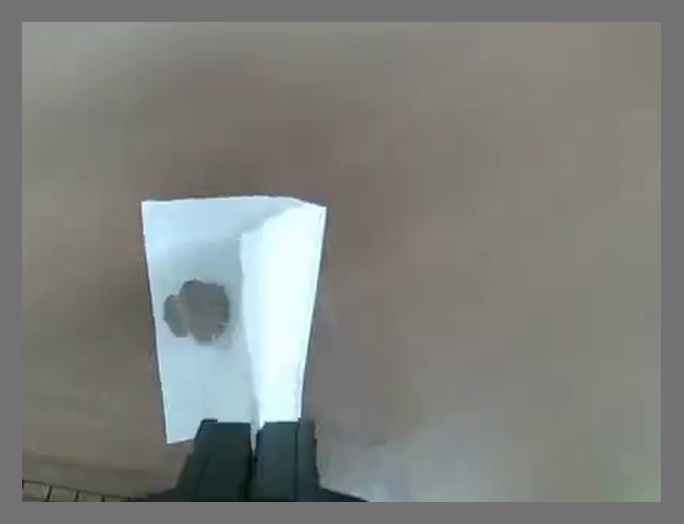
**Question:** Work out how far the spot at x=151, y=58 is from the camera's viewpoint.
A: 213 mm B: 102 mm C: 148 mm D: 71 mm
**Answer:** A: 213 mm

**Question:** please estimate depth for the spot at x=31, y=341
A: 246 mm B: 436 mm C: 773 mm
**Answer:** A: 246 mm

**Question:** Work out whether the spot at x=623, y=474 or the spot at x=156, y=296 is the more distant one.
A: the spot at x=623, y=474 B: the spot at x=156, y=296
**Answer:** A: the spot at x=623, y=474

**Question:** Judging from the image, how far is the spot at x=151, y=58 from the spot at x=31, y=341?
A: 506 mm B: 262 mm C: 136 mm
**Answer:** C: 136 mm

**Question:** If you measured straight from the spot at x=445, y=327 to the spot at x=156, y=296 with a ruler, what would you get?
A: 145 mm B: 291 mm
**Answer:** A: 145 mm

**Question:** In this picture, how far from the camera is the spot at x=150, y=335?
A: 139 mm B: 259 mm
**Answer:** B: 259 mm

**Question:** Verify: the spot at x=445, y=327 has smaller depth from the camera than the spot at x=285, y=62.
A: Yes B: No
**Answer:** B: No

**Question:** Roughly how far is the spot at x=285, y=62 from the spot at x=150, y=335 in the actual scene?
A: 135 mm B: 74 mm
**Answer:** A: 135 mm

